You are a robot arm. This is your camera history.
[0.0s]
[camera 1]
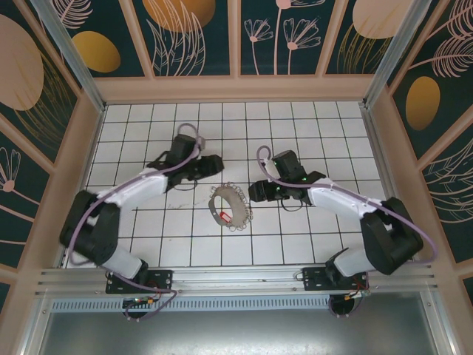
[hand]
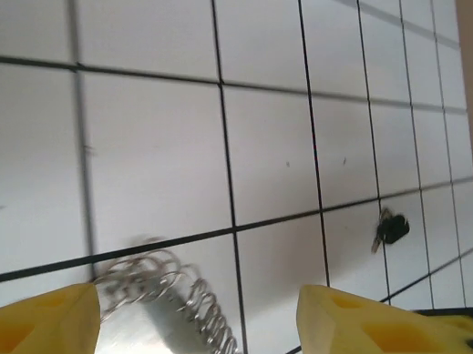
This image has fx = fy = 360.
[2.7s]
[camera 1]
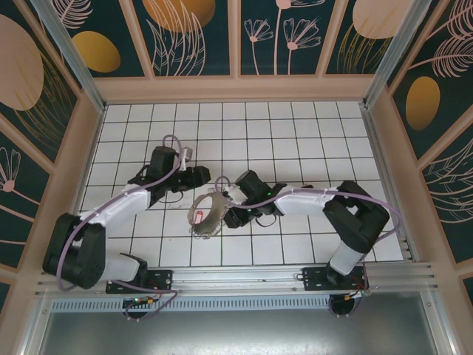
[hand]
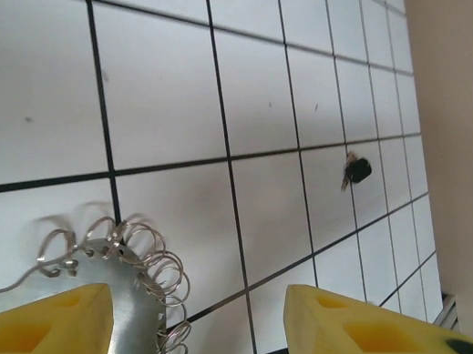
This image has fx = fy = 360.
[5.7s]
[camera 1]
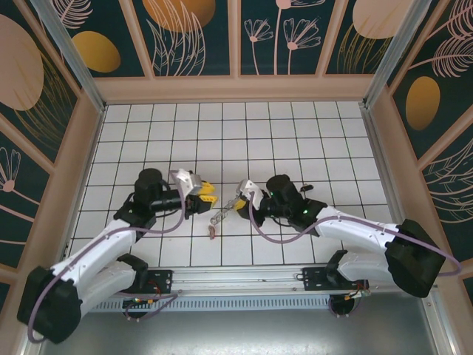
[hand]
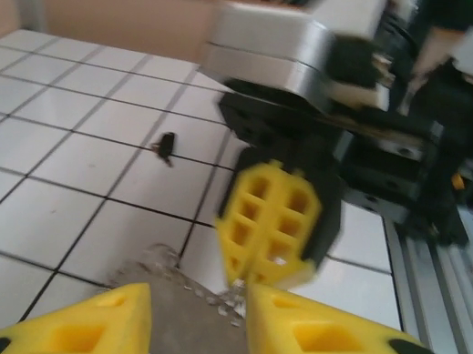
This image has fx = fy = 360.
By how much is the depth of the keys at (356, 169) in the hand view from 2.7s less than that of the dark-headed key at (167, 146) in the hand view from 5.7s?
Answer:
0.06 m
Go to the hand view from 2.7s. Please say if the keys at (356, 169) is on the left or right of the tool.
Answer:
Right
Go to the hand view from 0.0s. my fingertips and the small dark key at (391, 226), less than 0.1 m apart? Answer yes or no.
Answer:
No
